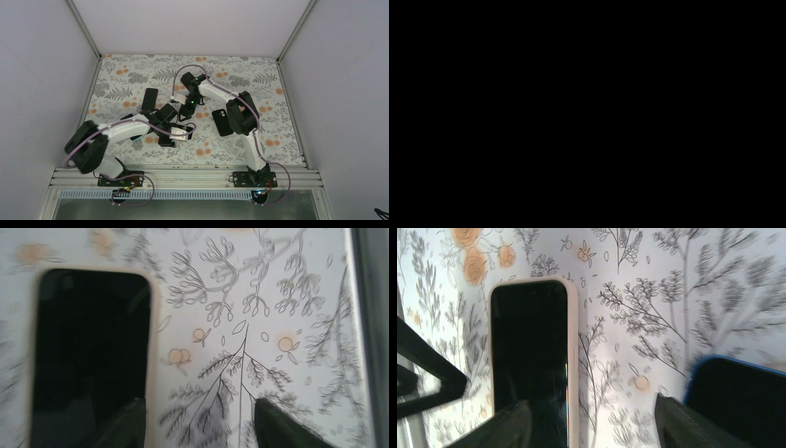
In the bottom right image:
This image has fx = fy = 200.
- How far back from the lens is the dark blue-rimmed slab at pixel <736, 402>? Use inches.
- About 4 in from the camera.
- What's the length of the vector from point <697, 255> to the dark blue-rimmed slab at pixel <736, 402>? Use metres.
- Roughly 0.08 m in a straight line.
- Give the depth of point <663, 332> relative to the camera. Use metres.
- Somewhere near 0.12 m.
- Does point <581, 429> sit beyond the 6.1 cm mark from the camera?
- Yep
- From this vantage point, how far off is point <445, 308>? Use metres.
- Somewhere near 0.19 m.
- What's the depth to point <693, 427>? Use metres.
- 0.06 m from the camera.
